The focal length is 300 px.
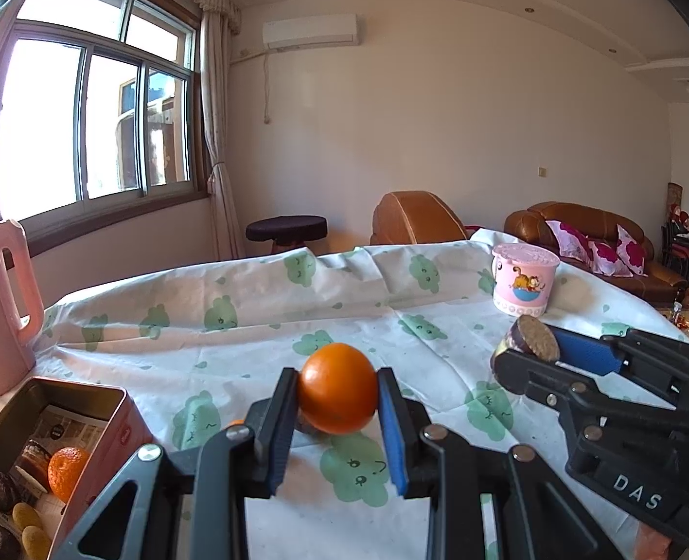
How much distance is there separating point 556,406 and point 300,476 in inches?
6.09

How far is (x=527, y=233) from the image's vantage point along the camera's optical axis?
2.052 m

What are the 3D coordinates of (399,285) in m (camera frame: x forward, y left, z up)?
(0.400, -0.075, -0.007)

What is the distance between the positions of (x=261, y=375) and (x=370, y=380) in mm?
182

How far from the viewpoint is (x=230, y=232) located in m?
2.201

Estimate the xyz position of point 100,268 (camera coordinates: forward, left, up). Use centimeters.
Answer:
(105.4, 114.4, 8.0)

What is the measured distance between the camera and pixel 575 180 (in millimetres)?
2190

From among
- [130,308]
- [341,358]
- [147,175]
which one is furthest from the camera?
[147,175]

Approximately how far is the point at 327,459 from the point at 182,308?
27.3 centimetres

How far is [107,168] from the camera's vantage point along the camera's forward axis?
1138mm

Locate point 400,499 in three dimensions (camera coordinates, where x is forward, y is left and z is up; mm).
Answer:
(141, -35, -132)

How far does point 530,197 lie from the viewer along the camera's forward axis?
7.528 ft

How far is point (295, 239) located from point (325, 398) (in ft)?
6.472

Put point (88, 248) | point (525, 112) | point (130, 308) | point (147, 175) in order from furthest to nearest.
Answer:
1. point (525, 112)
2. point (147, 175)
3. point (88, 248)
4. point (130, 308)

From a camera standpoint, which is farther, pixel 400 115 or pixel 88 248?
pixel 400 115

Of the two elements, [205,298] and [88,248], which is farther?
[88,248]

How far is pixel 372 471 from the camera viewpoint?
16.4 centimetres

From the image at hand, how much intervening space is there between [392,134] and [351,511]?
2.507m

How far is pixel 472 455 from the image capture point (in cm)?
6.3

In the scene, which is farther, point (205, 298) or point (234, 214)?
point (234, 214)

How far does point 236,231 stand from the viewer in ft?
7.401

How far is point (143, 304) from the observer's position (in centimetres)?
33.1

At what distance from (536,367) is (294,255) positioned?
0.350 metres
